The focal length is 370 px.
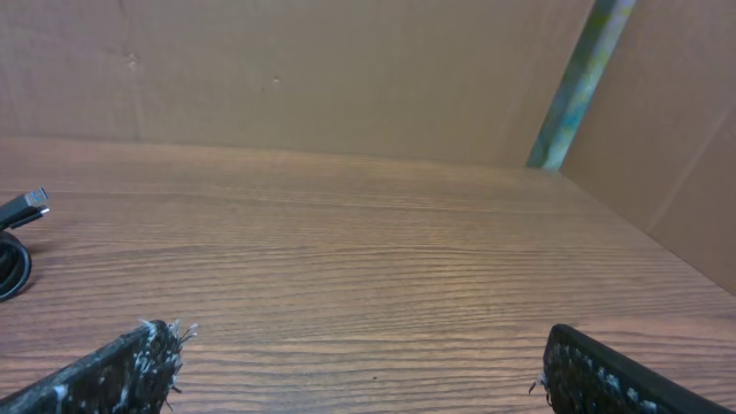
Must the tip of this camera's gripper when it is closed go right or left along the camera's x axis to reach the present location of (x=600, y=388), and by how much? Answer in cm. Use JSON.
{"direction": "right", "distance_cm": 4.7}

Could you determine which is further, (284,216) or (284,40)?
(284,40)

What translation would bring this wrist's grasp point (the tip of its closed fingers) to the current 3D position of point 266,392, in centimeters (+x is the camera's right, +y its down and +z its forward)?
(-6.7, 9.3, 15.9)

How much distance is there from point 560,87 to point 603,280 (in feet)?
1.244

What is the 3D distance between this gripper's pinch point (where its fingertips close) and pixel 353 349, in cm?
21.7

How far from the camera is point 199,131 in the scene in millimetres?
570

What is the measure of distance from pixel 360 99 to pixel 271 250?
0.314m

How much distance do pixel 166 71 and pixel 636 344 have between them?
647 millimetres

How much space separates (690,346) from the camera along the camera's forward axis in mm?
360

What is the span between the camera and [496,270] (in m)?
0.416

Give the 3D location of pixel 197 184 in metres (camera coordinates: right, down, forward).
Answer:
(-0.214, -0.027, 0.476)

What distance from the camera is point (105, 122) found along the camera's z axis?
0.536m

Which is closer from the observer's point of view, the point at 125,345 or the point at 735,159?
the point at 125,345

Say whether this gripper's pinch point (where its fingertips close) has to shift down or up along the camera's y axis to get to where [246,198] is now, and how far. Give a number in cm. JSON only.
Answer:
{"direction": "up", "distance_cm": 4.4}

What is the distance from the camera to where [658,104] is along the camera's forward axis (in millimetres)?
549

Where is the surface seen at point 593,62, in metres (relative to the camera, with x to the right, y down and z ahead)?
(0.400, -0.249, 0.645)

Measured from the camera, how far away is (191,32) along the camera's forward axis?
0.502 metres

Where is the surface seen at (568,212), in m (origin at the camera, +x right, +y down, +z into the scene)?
(0.318, 0.011, 0.579)

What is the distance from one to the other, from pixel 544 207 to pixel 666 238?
6.62 inches

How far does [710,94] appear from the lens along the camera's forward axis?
1.583 ft

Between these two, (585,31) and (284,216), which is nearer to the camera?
(284,216)

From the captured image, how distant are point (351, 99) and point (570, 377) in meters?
0.555

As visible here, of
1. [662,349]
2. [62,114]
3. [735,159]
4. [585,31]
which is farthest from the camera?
[585,31]

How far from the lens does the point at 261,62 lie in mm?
539

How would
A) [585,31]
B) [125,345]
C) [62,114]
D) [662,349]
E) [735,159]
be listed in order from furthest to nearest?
[585,31]
[62,114]
[735,159]
[662,349]
[125,345]

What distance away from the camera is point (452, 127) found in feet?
2.150

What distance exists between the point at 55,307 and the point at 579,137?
0.791m
